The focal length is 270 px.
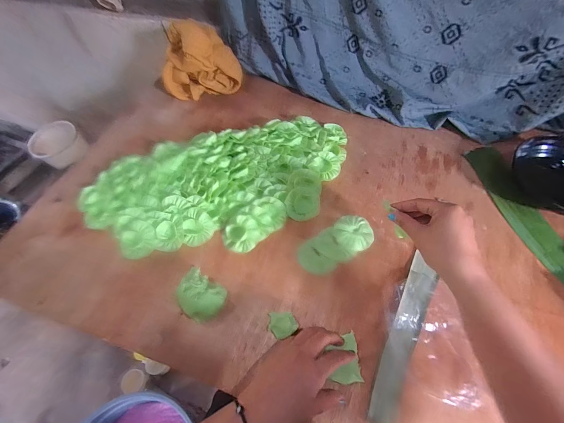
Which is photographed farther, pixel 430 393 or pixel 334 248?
pixel 334 248

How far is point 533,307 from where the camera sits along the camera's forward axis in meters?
0.422

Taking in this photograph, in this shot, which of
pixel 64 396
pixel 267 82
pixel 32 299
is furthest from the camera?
pixel 64 396

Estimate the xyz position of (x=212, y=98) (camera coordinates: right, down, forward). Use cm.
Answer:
(-19.0, -31.1, 73.3)

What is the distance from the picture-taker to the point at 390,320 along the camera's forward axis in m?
0.403

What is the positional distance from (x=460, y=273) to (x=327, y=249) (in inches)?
8.44

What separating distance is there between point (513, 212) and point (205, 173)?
608mm

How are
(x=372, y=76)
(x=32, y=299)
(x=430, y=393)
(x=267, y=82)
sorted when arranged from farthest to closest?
(x=267, y=82)
(x=372, y=76)
(x=32, y=299)
(x=430, y=393)

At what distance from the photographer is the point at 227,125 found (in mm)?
696

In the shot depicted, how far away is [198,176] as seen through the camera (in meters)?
0.567

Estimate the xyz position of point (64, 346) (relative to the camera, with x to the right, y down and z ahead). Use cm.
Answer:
(-86.7, 53.8, 106.4)

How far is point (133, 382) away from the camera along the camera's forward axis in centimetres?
93.9

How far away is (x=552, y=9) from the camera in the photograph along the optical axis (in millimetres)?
470

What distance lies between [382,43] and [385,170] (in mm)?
299

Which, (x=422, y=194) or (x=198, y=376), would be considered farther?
(x=422, y=194)

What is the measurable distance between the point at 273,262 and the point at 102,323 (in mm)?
290

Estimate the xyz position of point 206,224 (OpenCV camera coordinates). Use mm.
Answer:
(-145, 24, 515)

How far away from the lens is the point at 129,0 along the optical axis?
2.515ft

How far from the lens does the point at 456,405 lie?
354 mm

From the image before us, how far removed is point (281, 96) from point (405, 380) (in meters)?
0.669

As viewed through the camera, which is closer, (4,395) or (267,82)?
(267,82)

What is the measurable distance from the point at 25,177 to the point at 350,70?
1975 mm

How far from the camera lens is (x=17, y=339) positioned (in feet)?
3.538
